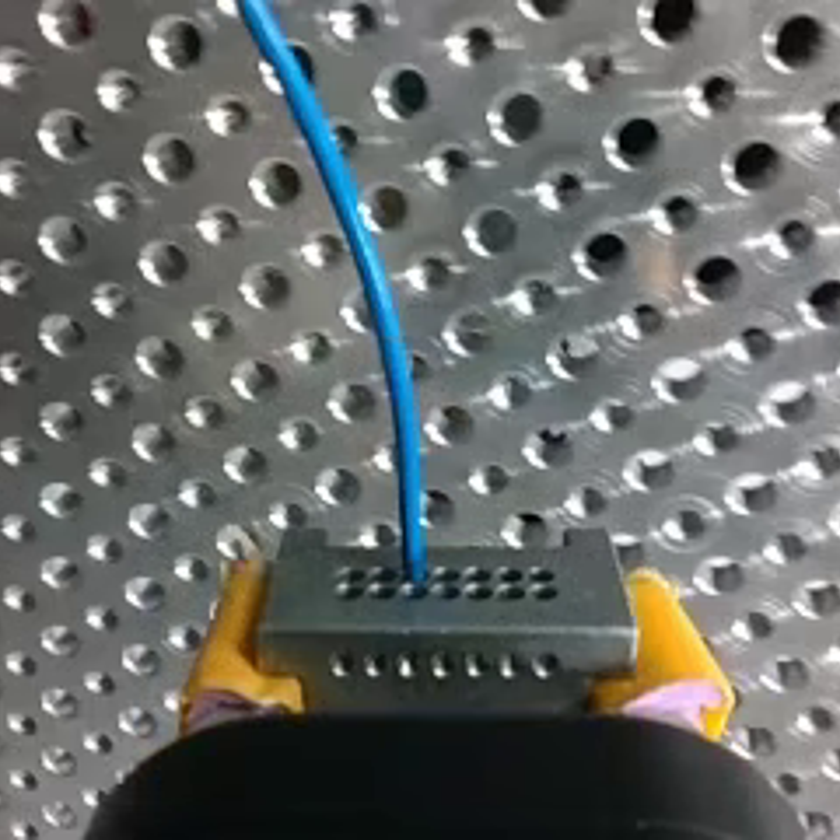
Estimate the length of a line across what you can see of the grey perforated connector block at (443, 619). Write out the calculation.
Actual span ~ 4.0 cm
Endpoints: (264, 619), (631, 619)
Span in the image = 631 - 264 = 367 px
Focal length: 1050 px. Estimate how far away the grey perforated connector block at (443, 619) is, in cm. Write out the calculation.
Distance = focal length * actual span / span in the image = 1050 * 4.0 / 367 = 11.4 cm
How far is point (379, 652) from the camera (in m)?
0.114
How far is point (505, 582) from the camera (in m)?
0.119
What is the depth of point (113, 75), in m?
0.186
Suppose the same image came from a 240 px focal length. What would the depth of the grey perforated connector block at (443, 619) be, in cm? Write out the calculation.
Distance = focal length * actual span / span in the image = 240 * 4.0 / 367 = 2.6 cm
